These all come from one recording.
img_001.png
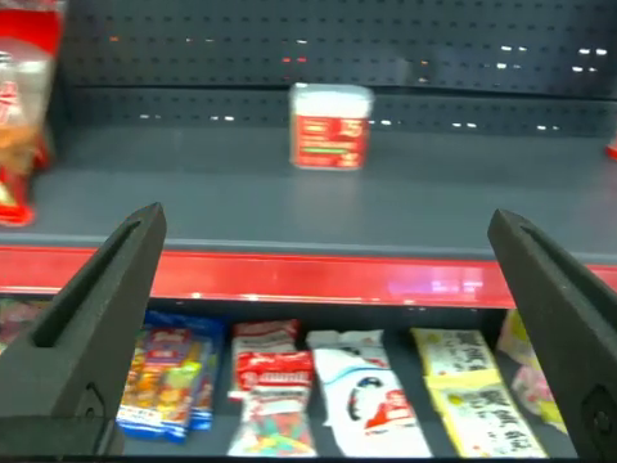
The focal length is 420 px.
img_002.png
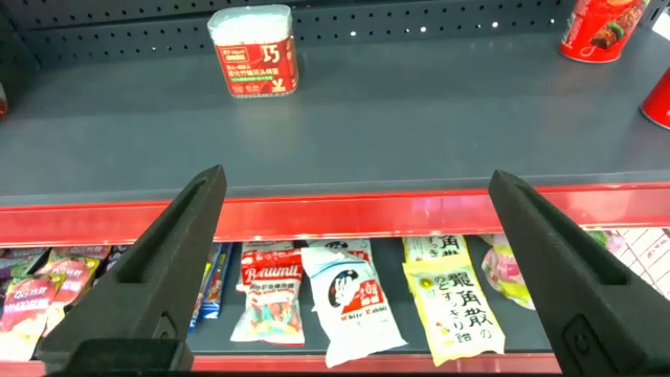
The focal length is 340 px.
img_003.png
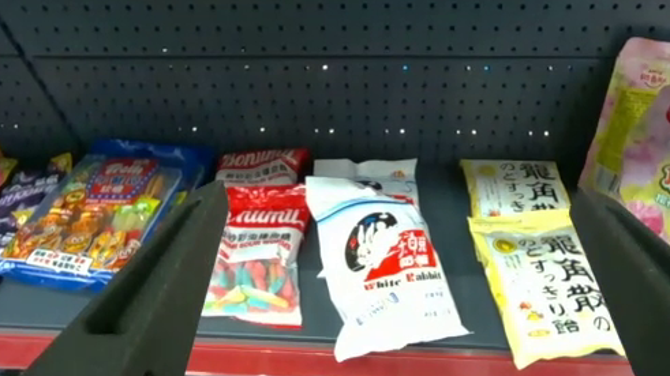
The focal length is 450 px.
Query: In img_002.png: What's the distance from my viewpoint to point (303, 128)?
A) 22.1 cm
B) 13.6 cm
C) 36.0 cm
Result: C)
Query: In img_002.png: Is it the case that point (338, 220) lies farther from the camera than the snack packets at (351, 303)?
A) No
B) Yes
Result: A)
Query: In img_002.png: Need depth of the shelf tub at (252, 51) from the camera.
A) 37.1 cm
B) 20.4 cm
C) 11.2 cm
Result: A)
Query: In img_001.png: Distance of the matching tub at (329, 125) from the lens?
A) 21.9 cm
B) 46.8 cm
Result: B)
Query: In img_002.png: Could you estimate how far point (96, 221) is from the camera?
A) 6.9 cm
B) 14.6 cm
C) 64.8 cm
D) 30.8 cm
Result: D)
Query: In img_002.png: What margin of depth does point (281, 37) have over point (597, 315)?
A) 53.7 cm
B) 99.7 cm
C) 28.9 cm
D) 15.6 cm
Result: C)
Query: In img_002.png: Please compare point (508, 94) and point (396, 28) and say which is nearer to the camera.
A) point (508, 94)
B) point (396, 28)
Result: A)
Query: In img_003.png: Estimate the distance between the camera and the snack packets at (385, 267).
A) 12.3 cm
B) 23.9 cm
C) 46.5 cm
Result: C)
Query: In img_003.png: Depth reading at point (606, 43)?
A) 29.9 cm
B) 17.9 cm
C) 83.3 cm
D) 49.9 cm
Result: D)
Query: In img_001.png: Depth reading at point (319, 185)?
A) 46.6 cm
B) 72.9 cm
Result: A)
